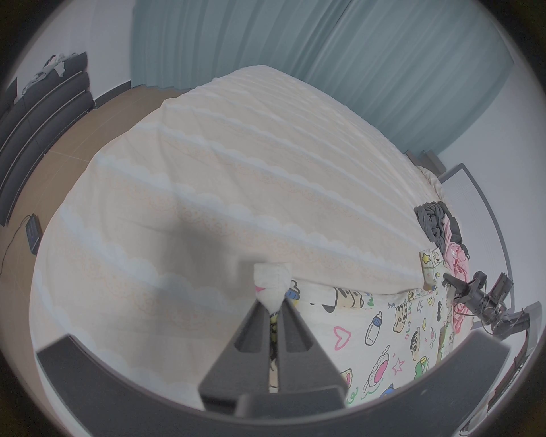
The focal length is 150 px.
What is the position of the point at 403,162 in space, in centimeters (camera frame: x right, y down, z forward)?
(77.0, -33.1, 65.5)

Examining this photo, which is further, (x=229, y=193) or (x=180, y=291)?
(x=229, y=193)

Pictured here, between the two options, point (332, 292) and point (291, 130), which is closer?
point (332, 292)

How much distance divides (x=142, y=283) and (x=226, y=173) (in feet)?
0.41

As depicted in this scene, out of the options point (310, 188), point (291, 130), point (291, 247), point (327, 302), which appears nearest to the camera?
point (327, 302)

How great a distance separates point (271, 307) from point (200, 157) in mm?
159

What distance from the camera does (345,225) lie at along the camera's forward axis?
179 mm

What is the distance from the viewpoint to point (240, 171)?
0.519 feet

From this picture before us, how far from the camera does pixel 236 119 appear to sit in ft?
0.68

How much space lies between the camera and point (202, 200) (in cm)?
12.6

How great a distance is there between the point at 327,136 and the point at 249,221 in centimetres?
29.1

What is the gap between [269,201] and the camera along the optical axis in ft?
0.50

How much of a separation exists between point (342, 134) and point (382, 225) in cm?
28.8

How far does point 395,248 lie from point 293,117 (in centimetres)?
33.1

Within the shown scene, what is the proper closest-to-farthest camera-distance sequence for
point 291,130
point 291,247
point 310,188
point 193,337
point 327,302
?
point 193,337 → point 327,302 → point 291,247 → point 310,188 → point 291,130

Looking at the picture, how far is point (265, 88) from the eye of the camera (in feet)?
1.15

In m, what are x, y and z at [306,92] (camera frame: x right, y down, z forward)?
(0.141, -0.518, 0.488)

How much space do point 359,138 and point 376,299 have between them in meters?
0.49

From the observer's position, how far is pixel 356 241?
17.3cm

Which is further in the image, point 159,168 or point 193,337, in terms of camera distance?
point 159,168

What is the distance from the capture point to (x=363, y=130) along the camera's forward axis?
53.5cm

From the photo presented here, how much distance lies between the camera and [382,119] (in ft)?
3.17

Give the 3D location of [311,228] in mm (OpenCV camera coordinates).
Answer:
(42, 11, 155)
